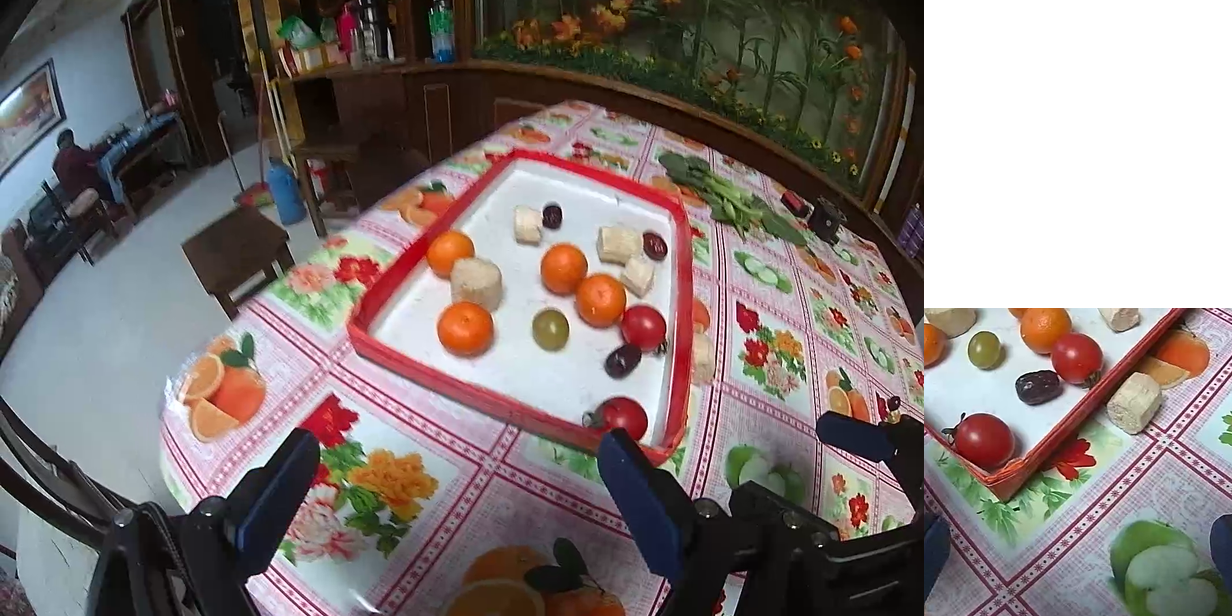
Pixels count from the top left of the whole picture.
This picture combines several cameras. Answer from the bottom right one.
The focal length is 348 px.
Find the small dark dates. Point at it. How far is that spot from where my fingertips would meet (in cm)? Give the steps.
Where the fingertips would meet: pixel (1079, 516), depth: about 12.9 cm
Small dark dates: pixel (1037, 386), depth: about 20.8 cm
Ahead = object depth - fingertip depth = 20.8 - 12.9 = 7.9 cm
Right of the fingertips: about -2.4 cm
Down from the fingertips: about -5.7 cm
Total distance = sqrt(ahead^2 + right^2 + down^2) = sqrt(7.9^2 + (-2.4)^2 + (-5.7)^2) = 10.0 cm
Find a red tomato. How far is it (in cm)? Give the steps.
Pixel: (1077, 357)
Edge pixels: (1069, 383), (1084, 334)
Size in pixels = sqrt((1084 - 1069)^2 + (383 - 334)^2) = 51 px
Real size: about 3.1 cm
Distance from the camera = focal length * real size / size in pixels = 348 * 3.1 / 51 = 21.2 cm
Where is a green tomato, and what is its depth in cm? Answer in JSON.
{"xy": [985, 349], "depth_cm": 22.5}
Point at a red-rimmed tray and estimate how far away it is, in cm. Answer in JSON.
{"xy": [1139, 352], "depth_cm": 20.3}
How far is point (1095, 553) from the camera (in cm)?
16.7
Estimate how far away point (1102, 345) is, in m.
0.24
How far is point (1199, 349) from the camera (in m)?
0.23
